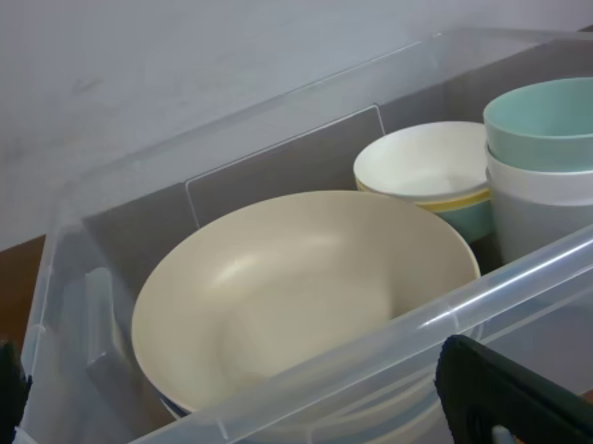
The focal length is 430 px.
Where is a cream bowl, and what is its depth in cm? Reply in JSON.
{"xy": [303, 294], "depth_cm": 31.5}
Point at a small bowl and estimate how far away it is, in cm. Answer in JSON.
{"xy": [429, 166], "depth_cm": 39.5}
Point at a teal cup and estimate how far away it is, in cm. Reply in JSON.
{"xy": [575, 120], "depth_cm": 25.5}
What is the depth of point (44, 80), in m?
0.537
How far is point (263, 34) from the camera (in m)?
0.568
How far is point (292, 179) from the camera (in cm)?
40.0
